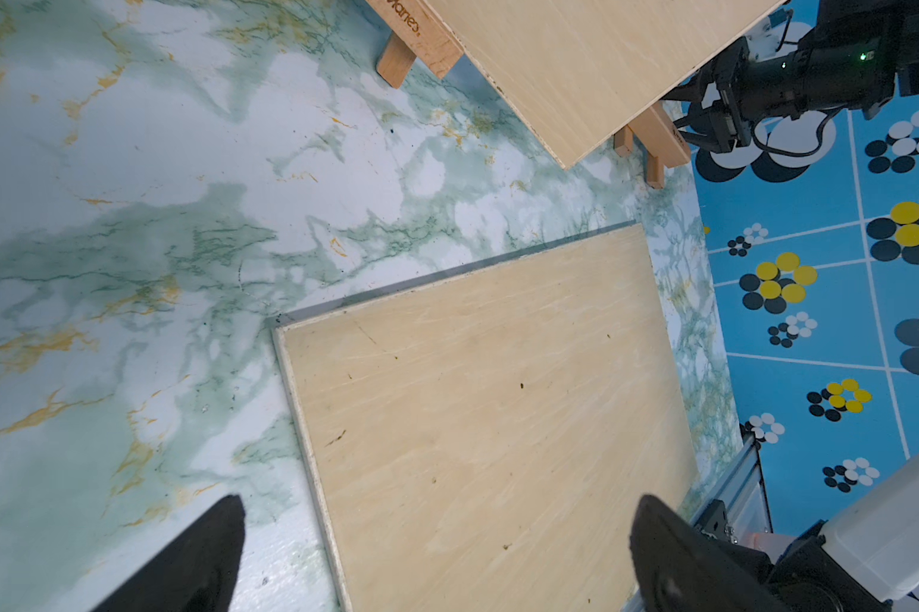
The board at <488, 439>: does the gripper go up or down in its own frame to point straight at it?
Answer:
Down
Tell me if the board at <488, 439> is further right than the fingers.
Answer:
Yep
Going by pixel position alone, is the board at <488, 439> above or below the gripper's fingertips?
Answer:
Above
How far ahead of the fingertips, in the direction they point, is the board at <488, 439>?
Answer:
0.142 m
